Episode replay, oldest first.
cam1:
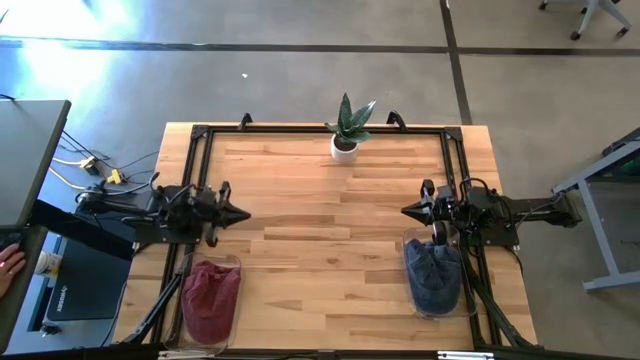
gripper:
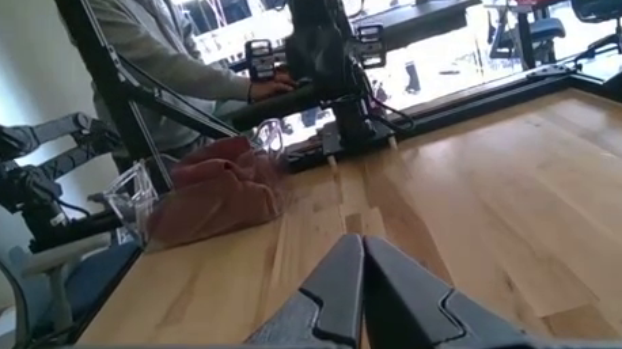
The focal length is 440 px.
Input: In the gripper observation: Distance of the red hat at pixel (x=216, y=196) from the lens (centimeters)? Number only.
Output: 61.2
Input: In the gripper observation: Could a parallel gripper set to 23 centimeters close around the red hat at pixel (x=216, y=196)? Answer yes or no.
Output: yes
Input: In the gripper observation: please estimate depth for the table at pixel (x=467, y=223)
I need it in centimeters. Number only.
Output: 44.4
